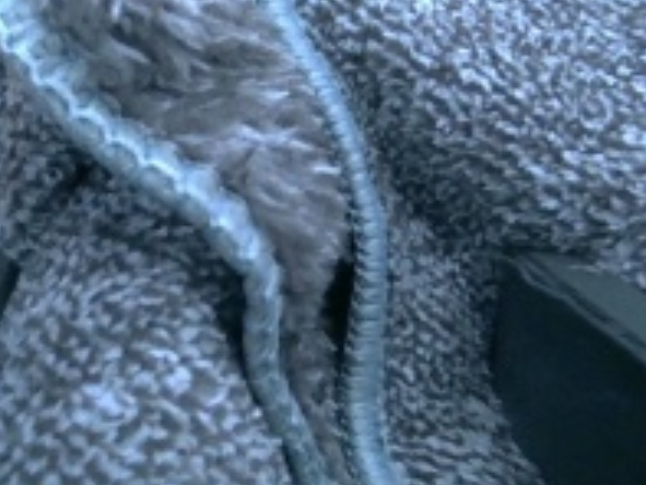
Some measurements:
What depth does the camera see the spot at pixel (359, 204) at? (in inches) Reply in plain English.
Answer:
The spot at pixel (359, 204) has a depth from the camera of 3.4 inches.
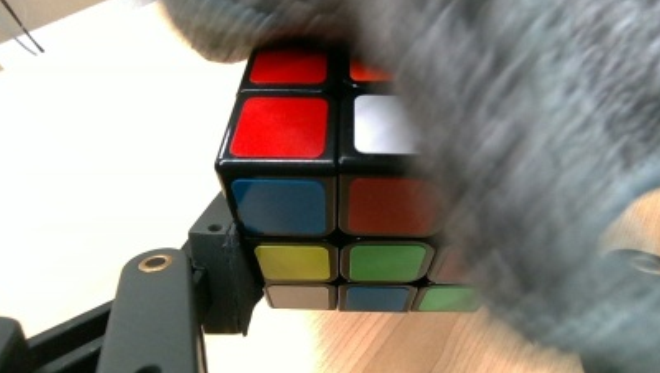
What depth does the camera see the puzzle cube @ (334, 195) at? (in inches) Reply in plain English.
Answer:
The puzzle cube @ (334, 195) has a depth from the camera of 2.9 inches.
